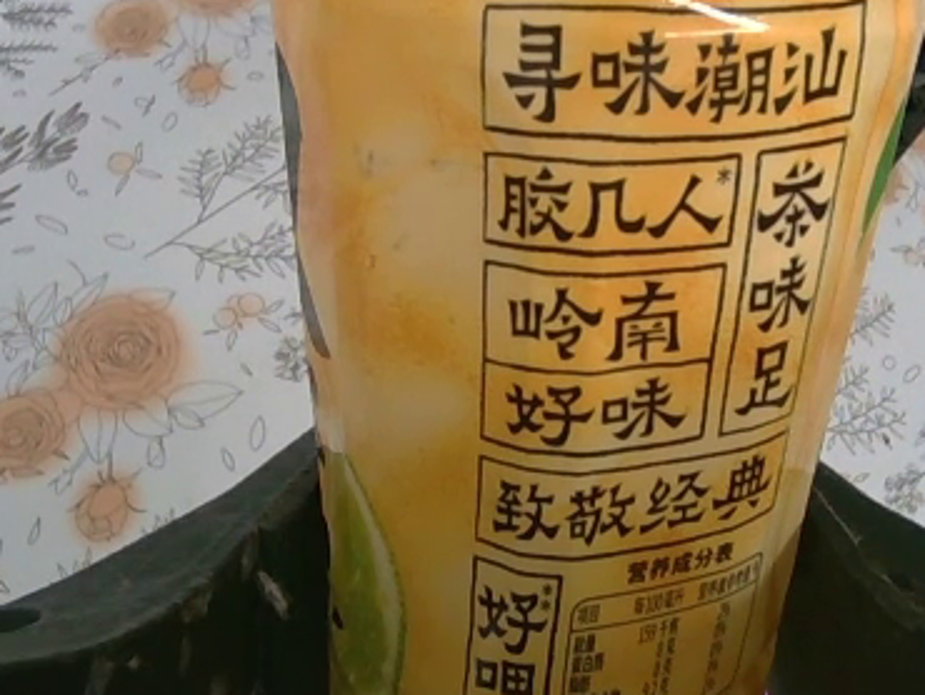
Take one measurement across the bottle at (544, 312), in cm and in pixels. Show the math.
Actual size ≈ 5.3 cm
Edges: (306, 312), (851, 312)
Size in the image = 851 − 306 = 545 px
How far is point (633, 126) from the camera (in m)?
0.077
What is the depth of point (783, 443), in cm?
9.8
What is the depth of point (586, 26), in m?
0.073
